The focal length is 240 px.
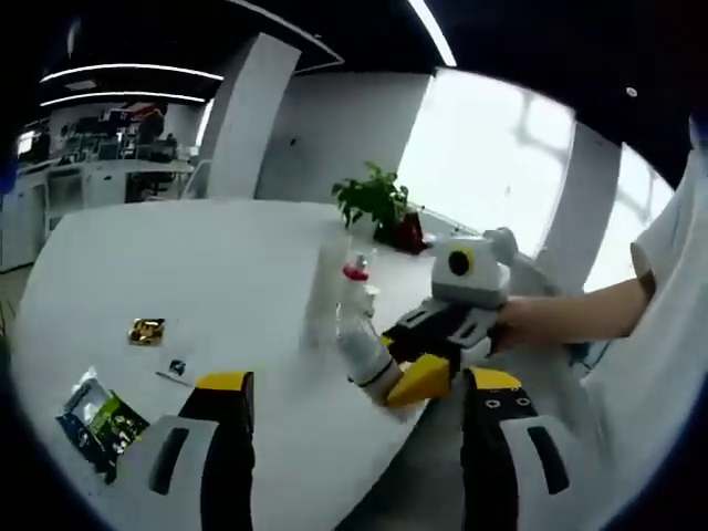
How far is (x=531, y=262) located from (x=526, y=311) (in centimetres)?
234.1

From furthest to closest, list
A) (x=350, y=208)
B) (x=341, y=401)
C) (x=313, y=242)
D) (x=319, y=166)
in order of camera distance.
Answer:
1. (x=319, y=166)
2. (x=350, y=208)
3. (x=313, y=242)
4. (x=341, y=401)

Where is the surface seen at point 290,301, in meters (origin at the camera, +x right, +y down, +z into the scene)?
(-0.143, 0.075, 0.470)

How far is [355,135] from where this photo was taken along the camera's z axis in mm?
2629

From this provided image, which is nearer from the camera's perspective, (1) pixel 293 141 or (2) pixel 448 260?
(2) pixel 448 260

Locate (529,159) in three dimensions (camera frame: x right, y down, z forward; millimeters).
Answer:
(1729, -1071, 1733)

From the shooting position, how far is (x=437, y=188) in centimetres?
233.5

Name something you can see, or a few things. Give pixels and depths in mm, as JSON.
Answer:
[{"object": "small red-capped bottle", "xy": [357, 280], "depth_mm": 374}]

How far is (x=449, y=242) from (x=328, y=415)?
0.255 meters

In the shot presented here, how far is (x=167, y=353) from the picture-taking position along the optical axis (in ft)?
0.765

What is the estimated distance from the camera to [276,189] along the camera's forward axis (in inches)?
133.16

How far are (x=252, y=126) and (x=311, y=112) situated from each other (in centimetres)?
96.5

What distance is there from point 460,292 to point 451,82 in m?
2.910

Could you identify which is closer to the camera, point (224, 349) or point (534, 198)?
point (224, 349)

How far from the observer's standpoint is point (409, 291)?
711 mm

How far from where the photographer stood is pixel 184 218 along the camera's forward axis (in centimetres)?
66.9

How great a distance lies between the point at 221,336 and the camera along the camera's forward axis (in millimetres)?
313

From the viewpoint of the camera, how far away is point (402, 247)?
3.771ft
